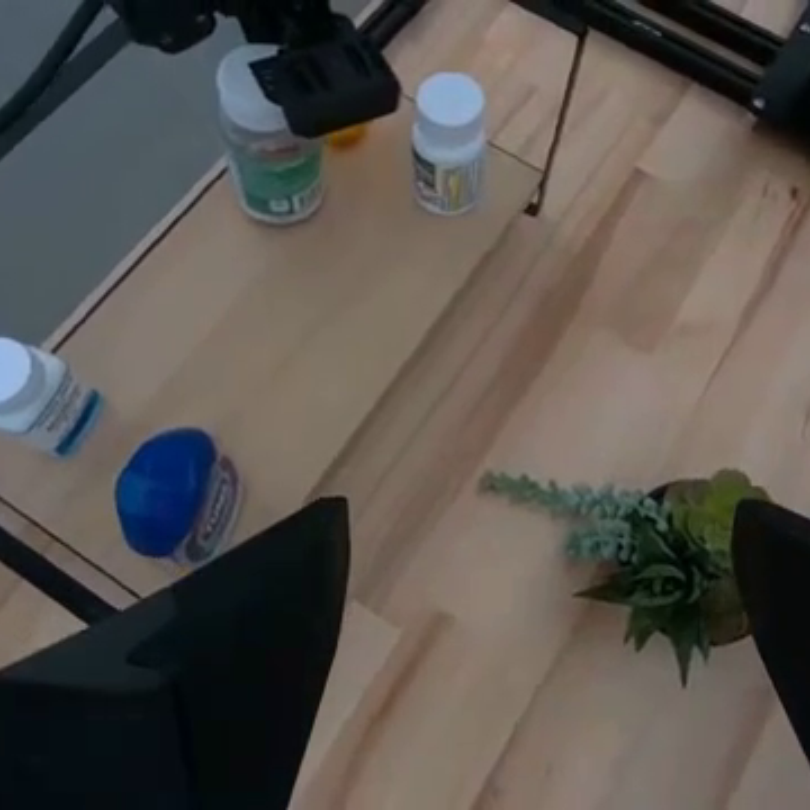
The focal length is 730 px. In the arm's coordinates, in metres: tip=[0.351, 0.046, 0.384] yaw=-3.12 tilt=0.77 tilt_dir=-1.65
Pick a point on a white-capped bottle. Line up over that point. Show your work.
White-capped bottle: pixel (14, 381)
Where the gripper would land: (449, 686)
Offset right in the picture: about -0.239 m
Offset up in the picture: about 0.144 m
Picture right, in the arm's axes = (cos(yaw), sin(yaw)) = (cos(-3.12), sin(-3.12)) = (-1.000, -0.022)
Picture up, in the arm's axes = (-sin(yaw), cos(yaw)) = (0.022, -1.000)
Move = offset right * picture right + offset up * picture up = -0.239 * (-1.000, -0.022) + 0.144 * (0.022, -1.000) = (0.242, -0.139) m
New position = tip + move = (0.351, 0.046) + (0.242, -0.139) = (0.593, -0.093) m
Distance to move = sqrt(0.242^2 + (-0.139)^2) = 0.279 m
Lined up already (within 0.02 m)? 0.279 >= 0.02, so no
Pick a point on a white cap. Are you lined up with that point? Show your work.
White cap: pixel (448, 93)
Where the gripper would land: (449, 686)
Offset right in the picture: about -0.013 m
Offset up in the picture: about 0.343 m
Picture right, in the arm's axes = (cos(yaw), sin(yaw)) = (cos(-3.12), sin(-3.12)) = (-1.000, -0.022)
Picture up, in the arm's axes = (-sin(yaw), cos(yaw)) = (0.022, -1.000)
Move = offset right * picture right + offset up * picture up = -0.013 * (-1.000, -0.022) + 0.343 * (0.022, -1.000) = (0.021, -0.343) m
New position = tip + move = (0.351, 0.046) + (0.021, -0.343) = (0.372, -0.297) m
Distance to move = sqrt(0.021^2 + (-0.343)^2) = 0.344 m
Lined up (within 0.02 m)? 0.344 >= 0.02, so no
